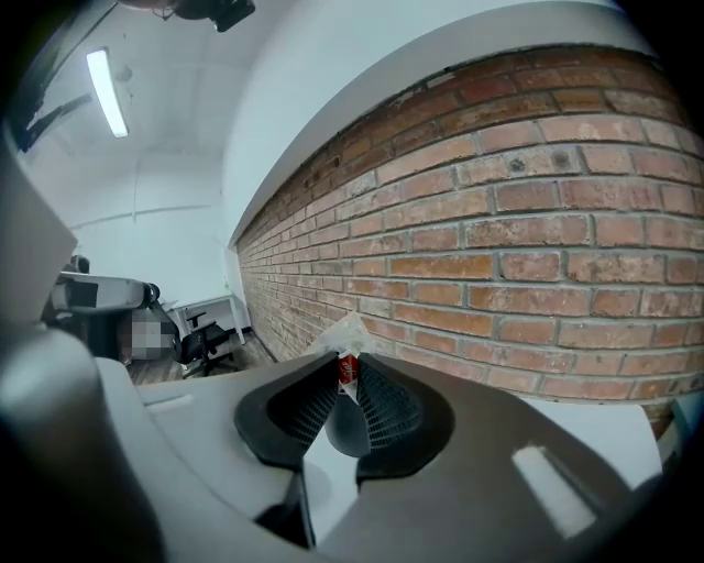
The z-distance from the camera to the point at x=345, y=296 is 51.3cm.
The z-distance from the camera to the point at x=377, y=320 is 43.4cm.
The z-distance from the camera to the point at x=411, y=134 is 27.2cm.
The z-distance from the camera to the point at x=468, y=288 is 26.3cm.
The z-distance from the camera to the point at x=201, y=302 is 150.9cm.
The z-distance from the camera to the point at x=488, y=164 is 19.4cm.
